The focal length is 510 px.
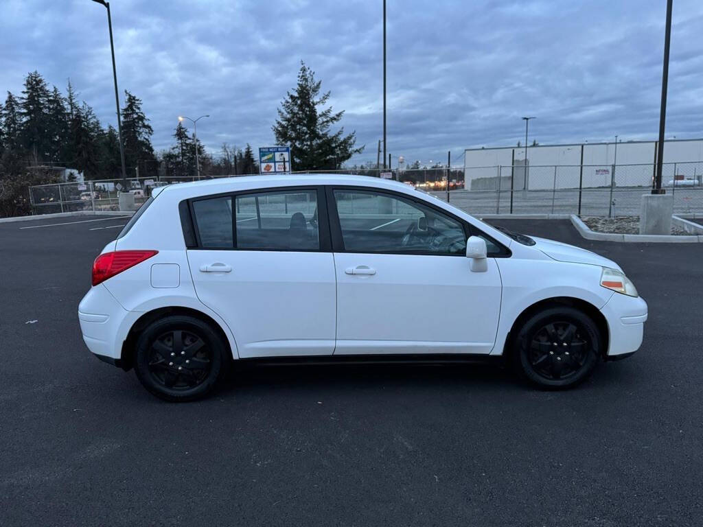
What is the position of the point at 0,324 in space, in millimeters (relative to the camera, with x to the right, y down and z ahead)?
(-4307, 745, 6199)

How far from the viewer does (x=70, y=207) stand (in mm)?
28922

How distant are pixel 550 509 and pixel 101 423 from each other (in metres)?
3.01

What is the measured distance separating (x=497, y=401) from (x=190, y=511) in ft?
7.59

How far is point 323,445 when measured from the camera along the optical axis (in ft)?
10.8

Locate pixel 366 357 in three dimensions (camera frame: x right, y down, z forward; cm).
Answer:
(11, 73, 392)

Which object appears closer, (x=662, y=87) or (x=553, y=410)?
(x=553, y=410)

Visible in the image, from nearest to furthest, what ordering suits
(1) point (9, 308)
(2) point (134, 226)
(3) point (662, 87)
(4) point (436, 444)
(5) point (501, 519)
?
1. (5) point (501, 519)
2. (4) point (436, 444)
3. (2) point (134, 226)
4. (1) point (9, 308)
5. (3) point (662, 87)

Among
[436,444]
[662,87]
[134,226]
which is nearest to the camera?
[436,444]

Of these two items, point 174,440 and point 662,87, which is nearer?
point 174,440

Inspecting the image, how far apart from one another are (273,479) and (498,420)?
1.62m

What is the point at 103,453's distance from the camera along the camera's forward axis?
3.22 metres

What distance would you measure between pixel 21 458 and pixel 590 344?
401 centimetres

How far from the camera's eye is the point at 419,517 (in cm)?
256

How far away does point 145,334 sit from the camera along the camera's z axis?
376 cm

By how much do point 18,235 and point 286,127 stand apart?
19.1 meters

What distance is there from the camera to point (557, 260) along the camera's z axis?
12.7ft

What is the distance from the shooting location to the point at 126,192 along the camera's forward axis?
28.7 meters

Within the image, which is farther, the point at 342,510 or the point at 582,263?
the point at 582,263

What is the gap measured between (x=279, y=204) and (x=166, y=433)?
5.95ft

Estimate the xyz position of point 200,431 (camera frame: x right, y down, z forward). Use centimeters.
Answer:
(-104, 116, 347)

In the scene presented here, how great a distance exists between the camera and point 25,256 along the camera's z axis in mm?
12078

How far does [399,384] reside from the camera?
4.22 metres
